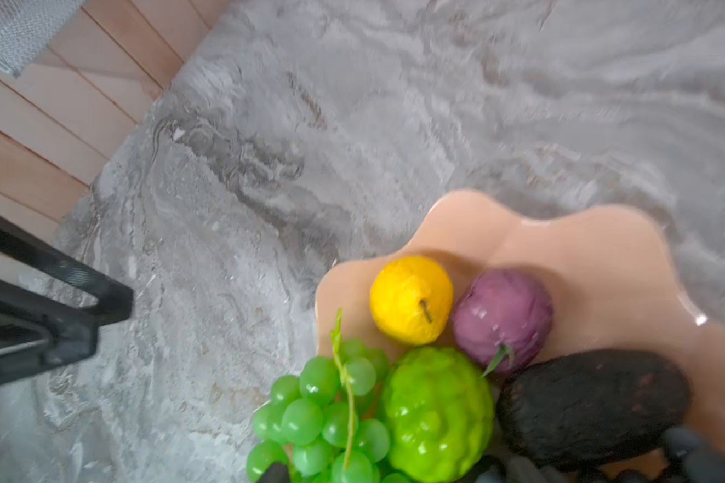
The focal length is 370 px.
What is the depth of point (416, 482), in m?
0.179
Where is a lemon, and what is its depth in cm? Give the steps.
Pixel: (410, 297)
Edge pixels: (397, 339), (425, 257)
Apparent span = sqrt((425 - 397)**2 + (339 - 257)**2) = 87 px
Physical span ~ 4.8 cm
Distance = focal length * physical span / apparent span = 370 * 4.8 / 87 = 20.4 cm
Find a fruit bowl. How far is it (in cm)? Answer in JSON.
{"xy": [597, 253], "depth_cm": 21.0}
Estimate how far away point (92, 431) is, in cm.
34.3
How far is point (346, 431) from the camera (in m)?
0.172
